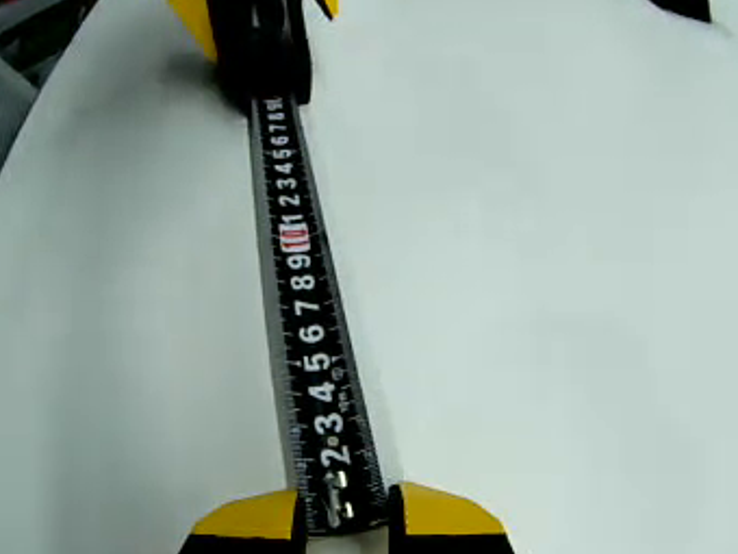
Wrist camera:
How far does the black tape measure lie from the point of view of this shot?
4 in
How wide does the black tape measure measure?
1 in
